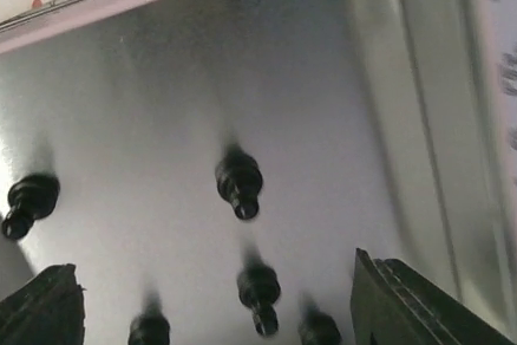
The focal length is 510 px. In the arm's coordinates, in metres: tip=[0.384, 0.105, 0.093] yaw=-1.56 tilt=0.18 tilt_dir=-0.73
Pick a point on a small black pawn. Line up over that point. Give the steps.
Small black pawn: at (33, 194)
Going straight down, the gripper lands at: (202, 139)
Offset right in the image ≈ -0.056 m
Offset up in the image ≈ -0.014 m
Image right, in the arm's axes = (cos(yaw), sin(yaw)) = (cos(-1.56), sin(-1.56)) = (0.011, -1.000)
Image up, in the arm's axes = (-sin(yaw), cos(yaw)) = (1.000, 0.011)
Move = offset right * image right + offset up * image up = -0.056 * (0.011, -1.000) + (-0.014) * (1.000, 0.011) = (-0.015, 0.056) m
New position = tip + move = (0.384, 0.105) + (-0.015, 0.056) = (0.369, 0.161) m
Distance to move = sqrt((-0.015)^2 + 0.056^2) = 0.058 m
Lined up to begin with (within 0.02 m)? 0.058 >= 0.02, so no
